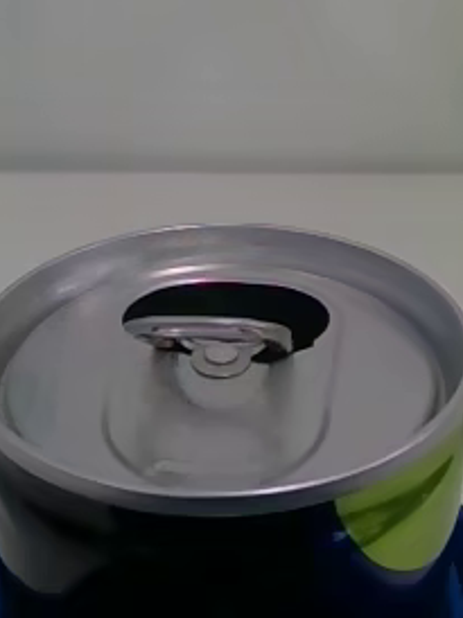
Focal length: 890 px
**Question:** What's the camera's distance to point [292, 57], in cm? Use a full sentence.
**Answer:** From the lens, point [292, 57] is about 37.7 cm away.

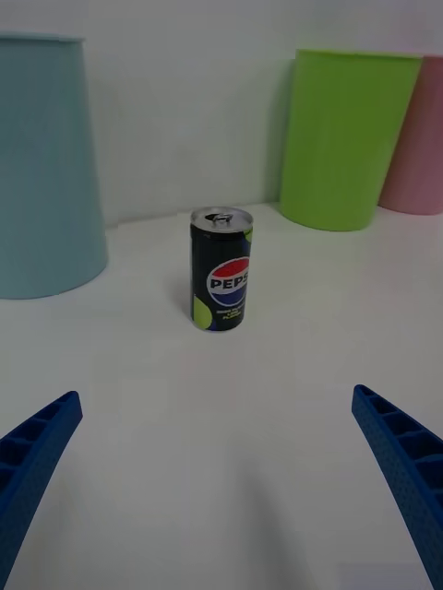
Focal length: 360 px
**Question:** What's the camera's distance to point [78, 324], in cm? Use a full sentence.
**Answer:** From the lens, point [78, 324] is about 34.4 cm away.

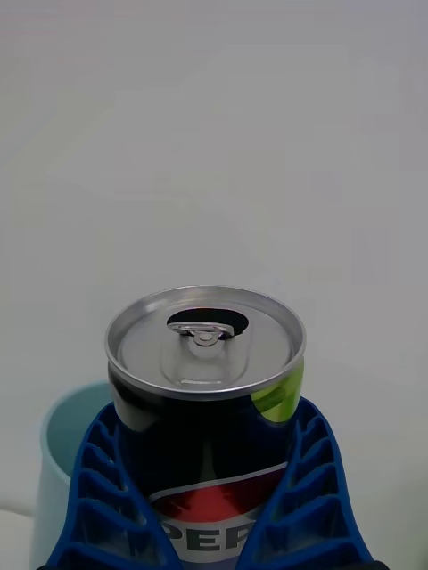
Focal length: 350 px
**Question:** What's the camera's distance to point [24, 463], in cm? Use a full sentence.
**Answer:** From the lens, point [24, 463] is about 41.1 cm away.

